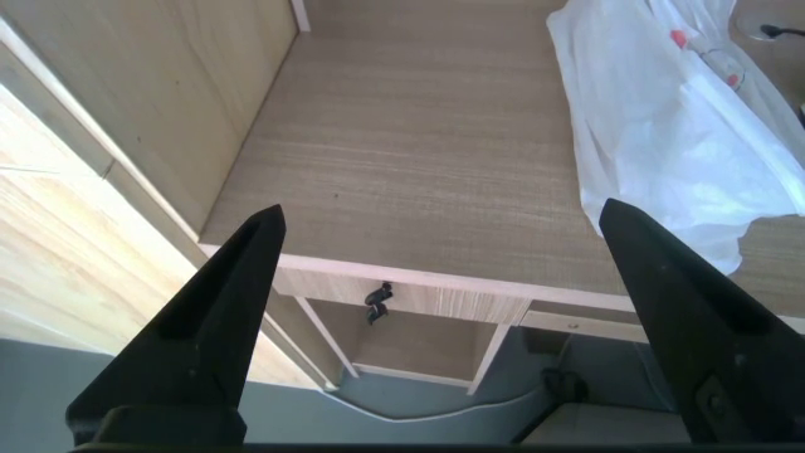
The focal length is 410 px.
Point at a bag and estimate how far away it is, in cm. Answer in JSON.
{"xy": [667, 139], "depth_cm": 27.3}
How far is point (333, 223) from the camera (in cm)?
37.6
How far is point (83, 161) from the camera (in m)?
0.26
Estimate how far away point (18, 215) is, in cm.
34.0
